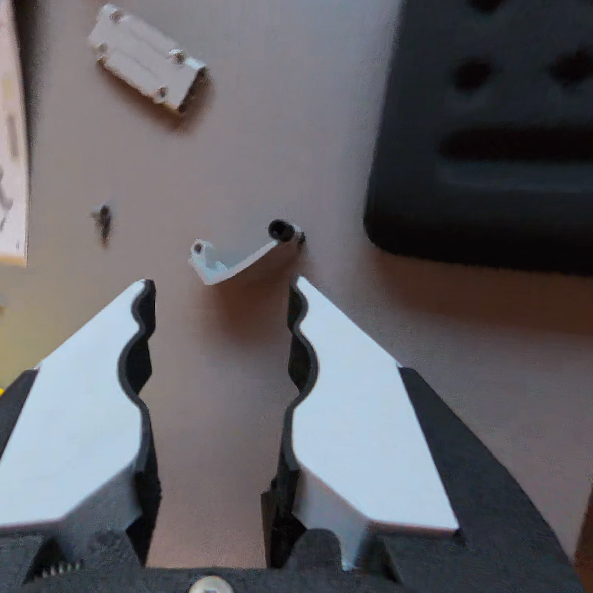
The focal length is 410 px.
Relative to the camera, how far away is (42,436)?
0.068 m

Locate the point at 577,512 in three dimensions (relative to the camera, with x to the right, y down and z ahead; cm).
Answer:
(8.6, 6.9, 14.4)

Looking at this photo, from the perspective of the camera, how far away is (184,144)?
7.48 inches

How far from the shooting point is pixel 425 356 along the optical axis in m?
0.158

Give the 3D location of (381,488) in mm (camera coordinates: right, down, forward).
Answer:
(13, 32, 69)

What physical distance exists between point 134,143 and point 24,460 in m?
0.177

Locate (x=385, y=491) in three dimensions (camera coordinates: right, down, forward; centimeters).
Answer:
(1.4, 3.2, 6.9)

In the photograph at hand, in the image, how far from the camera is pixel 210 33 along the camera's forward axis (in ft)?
0.608

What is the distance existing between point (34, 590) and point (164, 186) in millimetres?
179

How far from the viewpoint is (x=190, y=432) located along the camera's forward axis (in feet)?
0.628

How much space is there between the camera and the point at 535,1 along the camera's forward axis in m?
0.130

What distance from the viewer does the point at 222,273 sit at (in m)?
0.160

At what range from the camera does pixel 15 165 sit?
225 mm

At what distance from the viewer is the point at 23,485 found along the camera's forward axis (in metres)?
0.059
